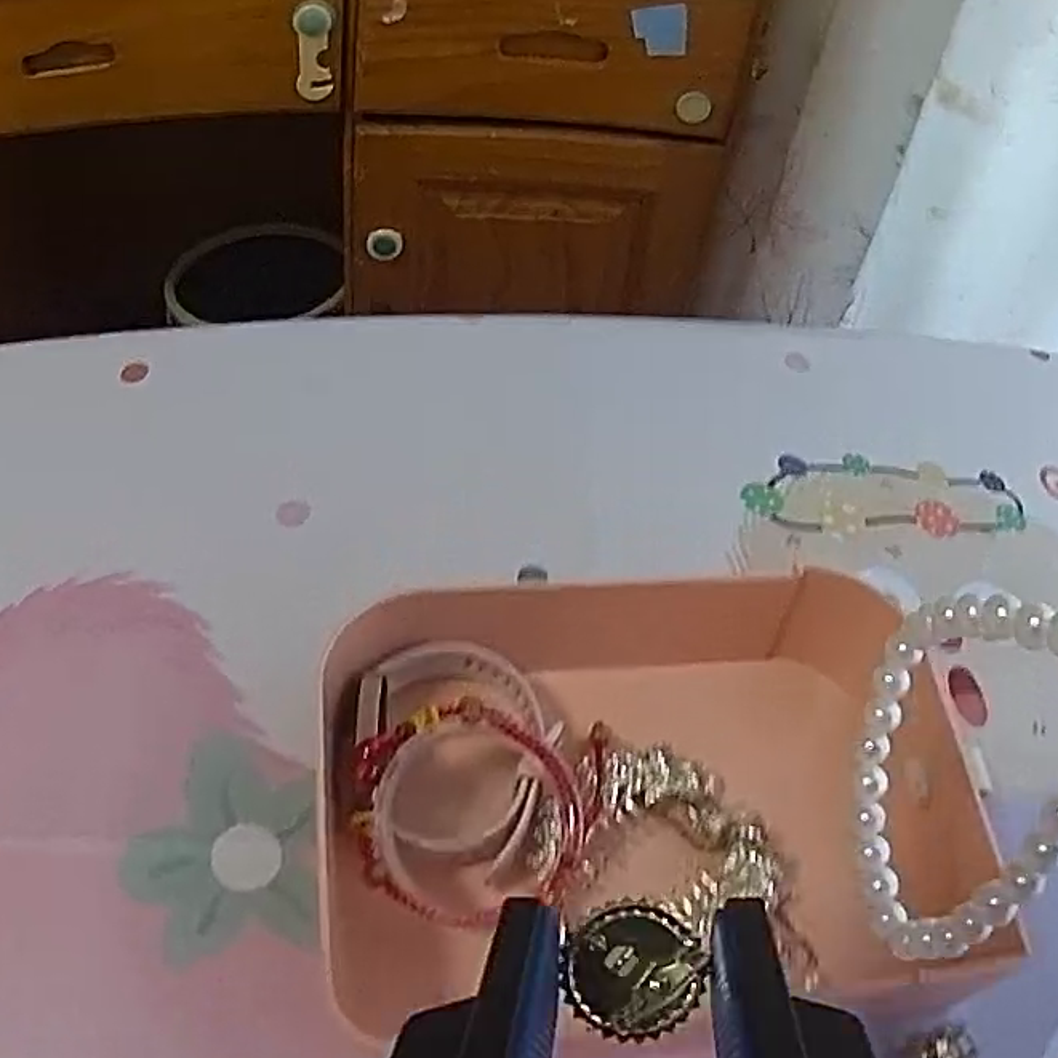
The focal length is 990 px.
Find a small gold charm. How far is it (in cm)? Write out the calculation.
Location: (631, 962)
Edge pixels: (584, 1019), (680, 923)
Size in pixels = sqrt((680 - 584)**2 + (1019 - 923)**2) = 136 px
Physical size ~ 1.8 cm
Distance from the camera = focal length * physical size / size in pixels = 990 * 1.8 / 136 = 13.1 cm
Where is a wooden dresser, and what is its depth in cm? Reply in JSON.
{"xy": [471, 66], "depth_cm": 69.8}
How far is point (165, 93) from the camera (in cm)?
65.8
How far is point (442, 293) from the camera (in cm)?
89.2
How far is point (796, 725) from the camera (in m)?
0.320
